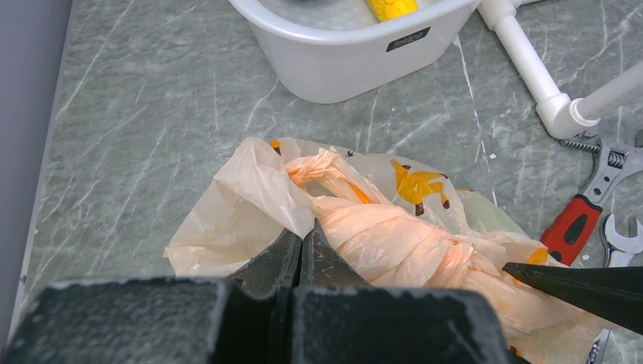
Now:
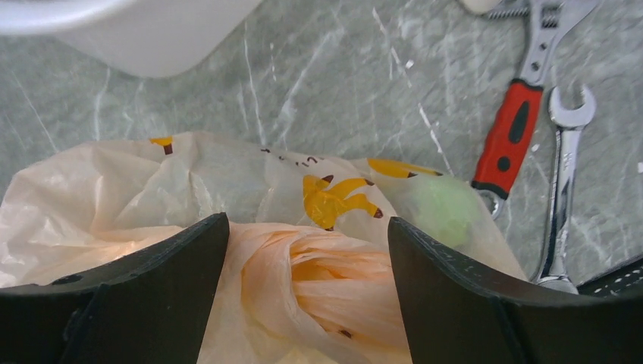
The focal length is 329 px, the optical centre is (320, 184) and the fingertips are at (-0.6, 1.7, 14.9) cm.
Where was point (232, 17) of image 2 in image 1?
[376, 80]
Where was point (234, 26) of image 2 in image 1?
[372, 88]
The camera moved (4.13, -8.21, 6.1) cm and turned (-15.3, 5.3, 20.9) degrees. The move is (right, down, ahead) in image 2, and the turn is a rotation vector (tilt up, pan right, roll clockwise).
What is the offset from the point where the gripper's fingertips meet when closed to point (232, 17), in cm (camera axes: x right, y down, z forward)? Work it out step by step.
In image 1: (376, 80)
Lens distortion: small
Corrected for the turn = (376, 80) rotated by (15.3, -5.3, -20.9) degrees = (288, -35)
Shift in x = 288 - 232 = 56 px
Pixels from centre = 288 - 320 = -32 px
Depth = (focal length · move right - pixels from centre · move ahead) / shift = (329 · 4.13 - (-32) · 6.1) / 56 = (1358.77 - (-195.2)) / 56 = 1553.97 / 56 = 27.7 cm
Right of the camera ≈ -7.5 cm
Down from the camera ≈ -14.2 cm
Offset = (right, down, depth) - fingertips = (-7.5, -14.2, 27.7) - (-0.6, 1.7, 14.9) = (-6.9, -15.9, 12.8) cm
Between the fingers? no
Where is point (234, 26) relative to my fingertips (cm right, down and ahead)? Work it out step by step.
In image 1: (372, 88)
Lens distortion: small
Corrected for the turn = (372, 88) rotated by (15.3, -5.3, -20.9) degrees = (287, -24)
Shift in x = 287 - 234 = 53 px
Pixels from centre = 287 - 320 = -33 px
Depth = (focal length · move right - pixels from centre · move ahead) / shift = (329 · 4.13 - (-33) · 6.1) / 53 = (1358.77 - (-201.3)) / 53 = 1560.07 / 53 = 29.4 cm
Right of the camera ≈ -7.8 cm
Down from the camera ≈ -14.3 cm
Offset = (right, down, depth) - fingertips = (-7.8, -14.3, 29.4) - (-0.6, 1.7, 14.9) = (-7.2, -16.0, 14.5) cm
Between the fingers? no
